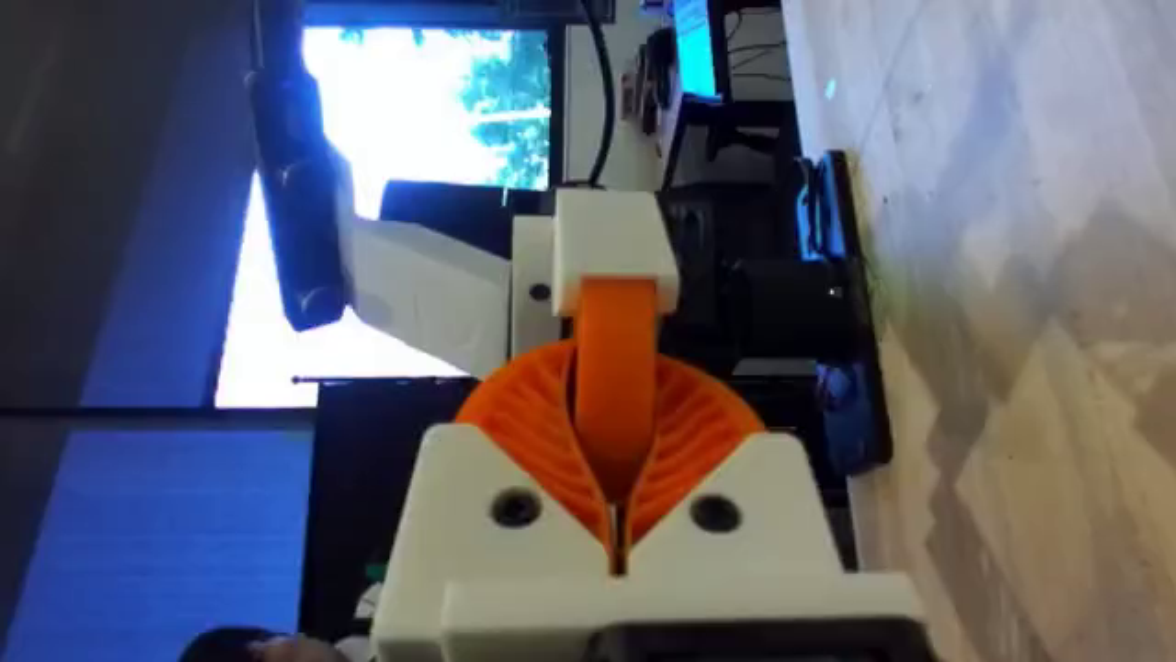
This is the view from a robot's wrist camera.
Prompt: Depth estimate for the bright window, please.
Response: 344.6 centimeters

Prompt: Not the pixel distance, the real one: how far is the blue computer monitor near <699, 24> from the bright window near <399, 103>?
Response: 278.5 centimeters

